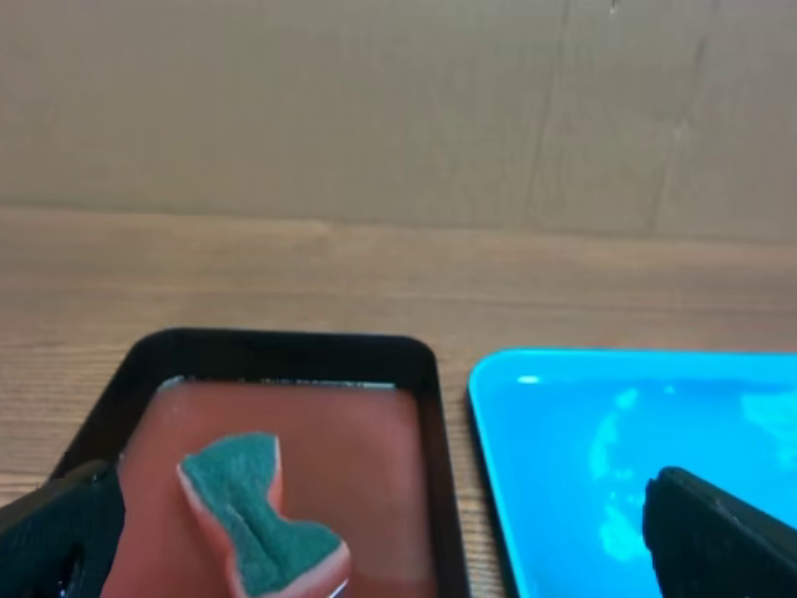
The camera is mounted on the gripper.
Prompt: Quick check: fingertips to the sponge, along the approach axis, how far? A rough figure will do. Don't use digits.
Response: eight centimetres

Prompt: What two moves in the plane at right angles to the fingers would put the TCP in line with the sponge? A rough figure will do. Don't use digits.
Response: left by four centimetres, then down by twelve centimetres

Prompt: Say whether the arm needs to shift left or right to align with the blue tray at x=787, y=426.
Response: right

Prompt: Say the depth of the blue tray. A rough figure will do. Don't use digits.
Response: thirty-five centimetres

